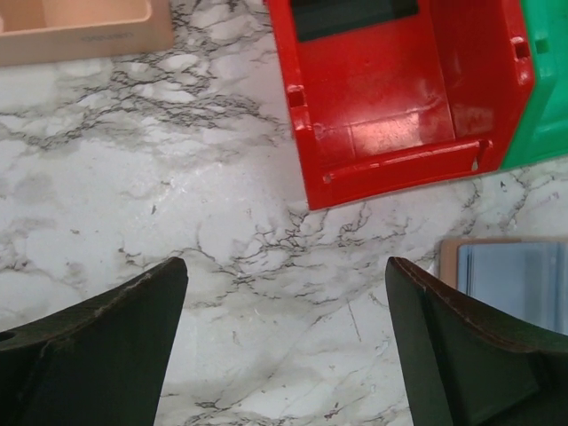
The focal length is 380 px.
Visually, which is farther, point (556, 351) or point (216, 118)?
point (216, 118)

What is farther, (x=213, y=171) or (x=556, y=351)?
(x=213, y=171)

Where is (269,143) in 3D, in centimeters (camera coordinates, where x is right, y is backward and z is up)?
(-1.0, -26.2, 4.7)

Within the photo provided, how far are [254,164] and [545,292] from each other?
21.8 centimetres

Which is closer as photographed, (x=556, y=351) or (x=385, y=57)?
(x=556, y=351)

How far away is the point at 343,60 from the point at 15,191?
9.35 inches

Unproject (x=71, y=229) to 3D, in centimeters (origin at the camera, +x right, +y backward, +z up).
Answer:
(-14.4, -26.7, -1.1)

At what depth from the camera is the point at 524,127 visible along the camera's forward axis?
20.1 centimetres

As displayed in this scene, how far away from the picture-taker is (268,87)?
261 mm

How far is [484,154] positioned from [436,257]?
80mm

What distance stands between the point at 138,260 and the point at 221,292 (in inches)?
2.37

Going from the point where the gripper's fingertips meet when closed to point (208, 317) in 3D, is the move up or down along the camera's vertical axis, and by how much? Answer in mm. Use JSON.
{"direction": "down", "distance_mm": 51}

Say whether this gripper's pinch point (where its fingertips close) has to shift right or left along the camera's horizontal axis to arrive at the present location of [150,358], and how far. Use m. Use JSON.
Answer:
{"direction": "left", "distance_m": 0.041}

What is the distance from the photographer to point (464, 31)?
21.4cm

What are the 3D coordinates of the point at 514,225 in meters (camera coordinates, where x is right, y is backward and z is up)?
(0.162, -0.259, -0.009)

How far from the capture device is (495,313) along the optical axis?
0.286 ft

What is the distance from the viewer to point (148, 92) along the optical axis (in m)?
0.263

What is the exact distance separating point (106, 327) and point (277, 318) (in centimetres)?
18.7

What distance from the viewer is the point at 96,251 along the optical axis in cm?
26.8

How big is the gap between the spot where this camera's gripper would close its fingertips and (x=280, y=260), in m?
0.116

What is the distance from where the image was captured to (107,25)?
0.730 feet

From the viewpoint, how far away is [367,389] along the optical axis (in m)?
0.266

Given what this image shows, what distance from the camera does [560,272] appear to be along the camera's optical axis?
0.252 m

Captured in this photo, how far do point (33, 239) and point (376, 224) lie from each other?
0.767 ft

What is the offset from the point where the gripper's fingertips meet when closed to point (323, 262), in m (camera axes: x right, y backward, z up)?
(0.026, -0.115, -0.013)
